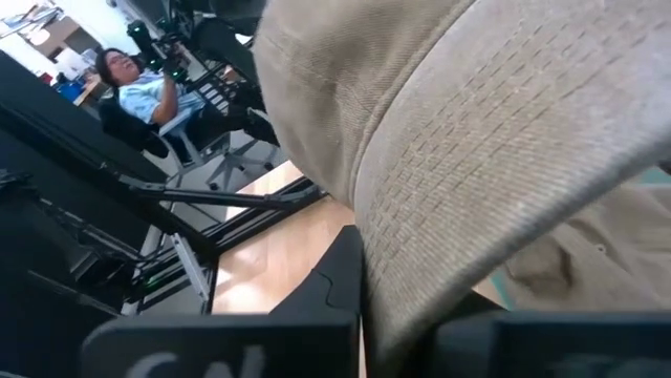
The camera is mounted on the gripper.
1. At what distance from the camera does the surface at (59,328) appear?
In this image, the depth of the surface at (59,328) is roughly 200.2 centimetres.
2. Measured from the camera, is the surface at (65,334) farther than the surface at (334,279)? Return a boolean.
True
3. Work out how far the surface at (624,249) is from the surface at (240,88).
In the real scene, the surface at (624,249) and the surface at (240,88) are separated by 193.1 centimetres, point to point.
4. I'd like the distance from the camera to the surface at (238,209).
From the lens, the surface at (238,209) is about 81.1 centimetres away.
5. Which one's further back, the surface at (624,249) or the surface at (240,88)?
Of the surface at (624,249) and the surface at (240,88), the more remote from the camera is the surface at (240,88).
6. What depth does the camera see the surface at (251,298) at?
The surface at (251,298) sits 62.4 centimetres from the camera.
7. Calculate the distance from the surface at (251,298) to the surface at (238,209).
Measured point to point, the surface at (251,298) and the surface at (238,209) are 25.2 centimetres apart.
